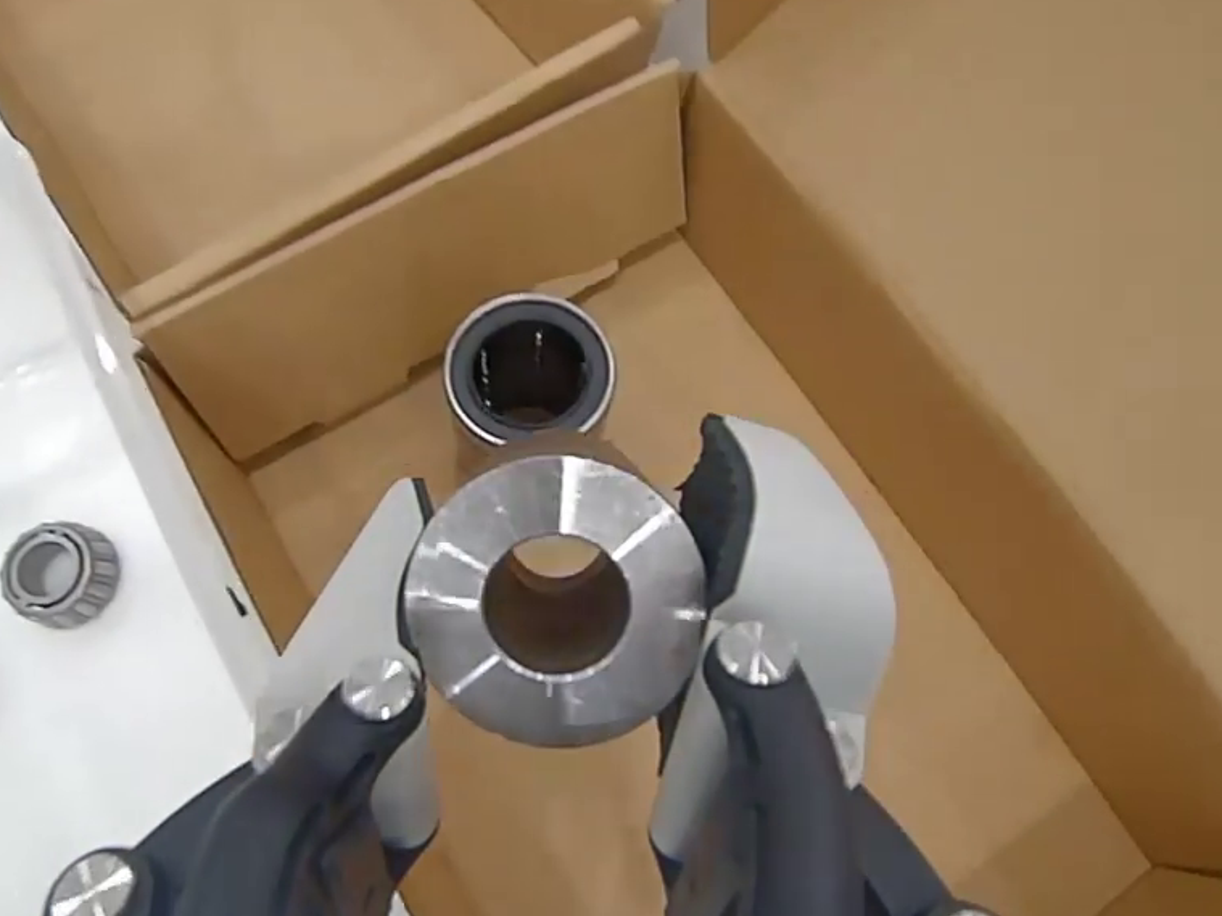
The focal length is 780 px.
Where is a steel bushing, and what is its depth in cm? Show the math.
Pixel: (61, 572)
Edges: (5, 555), (115, 592)
Size in the image = √((115 − 5)² + (592 − 555)²) = 116 px
Real size ≈ 4.0 cm
Depth = focal length × real size ÷ size in the image = 780 × 4.0 ÷ 116 = 26.9 cm
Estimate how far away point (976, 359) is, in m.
0.22
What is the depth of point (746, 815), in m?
0.07
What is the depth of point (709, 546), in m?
0.11
